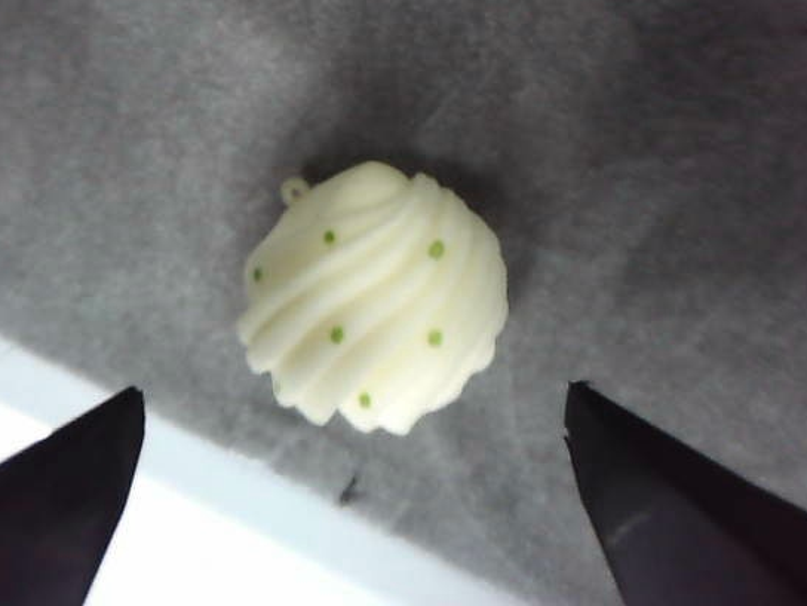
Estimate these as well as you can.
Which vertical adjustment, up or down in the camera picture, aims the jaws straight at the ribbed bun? Up.
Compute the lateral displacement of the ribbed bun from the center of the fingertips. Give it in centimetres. Right by 0.3 cm.
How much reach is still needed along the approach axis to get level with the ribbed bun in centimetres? 1.2 cm.
